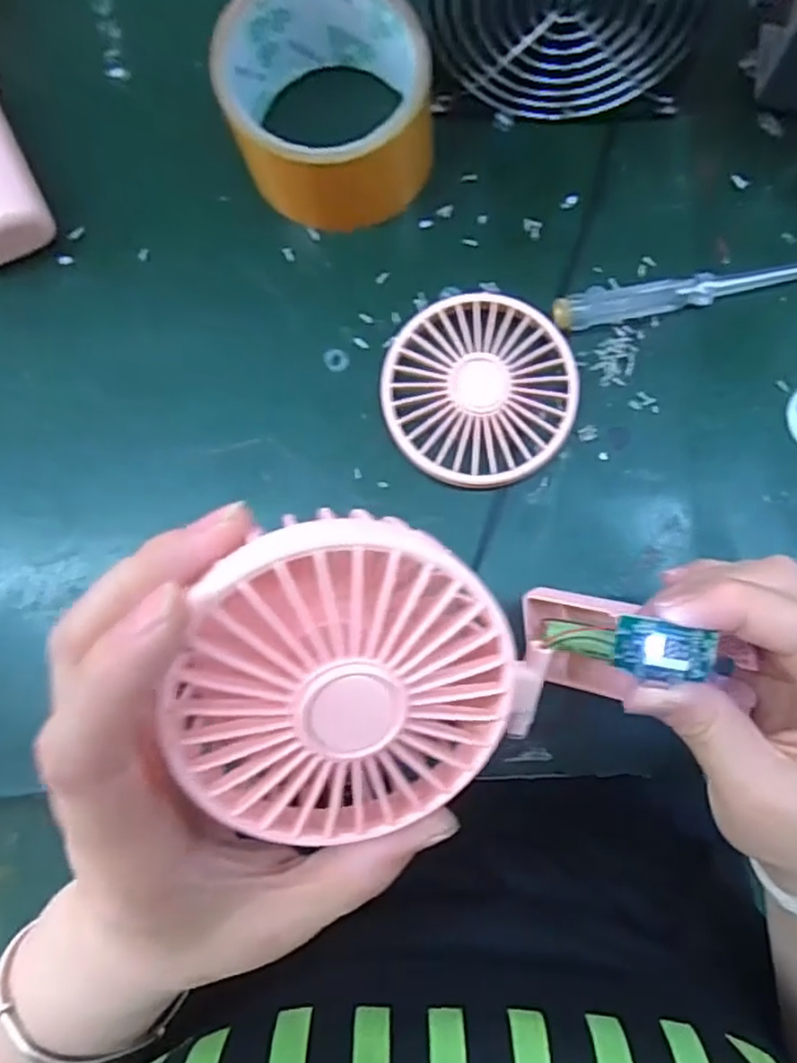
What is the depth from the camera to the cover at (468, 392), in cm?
30.9
